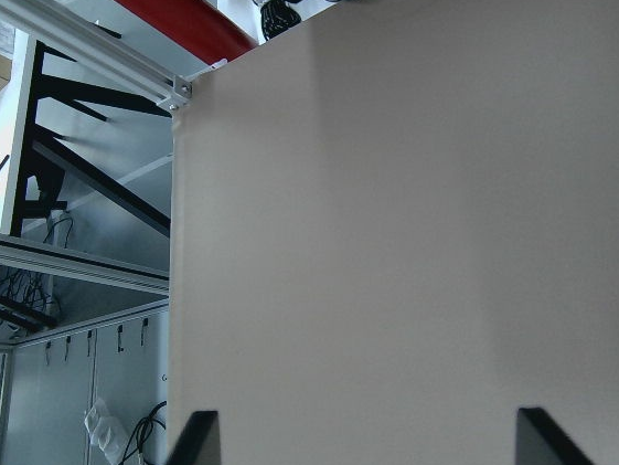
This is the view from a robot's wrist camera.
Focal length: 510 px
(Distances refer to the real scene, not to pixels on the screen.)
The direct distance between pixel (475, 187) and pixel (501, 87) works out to 3.3 inches.
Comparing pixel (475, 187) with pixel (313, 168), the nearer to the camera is pixel (475, 187).
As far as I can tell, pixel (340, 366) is 17.4 inches from the camera.
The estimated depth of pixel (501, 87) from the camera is 16.0 inches.
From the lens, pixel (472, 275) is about 15.0 inches away.
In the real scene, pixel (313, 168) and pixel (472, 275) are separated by 8.2 inches, point to point.
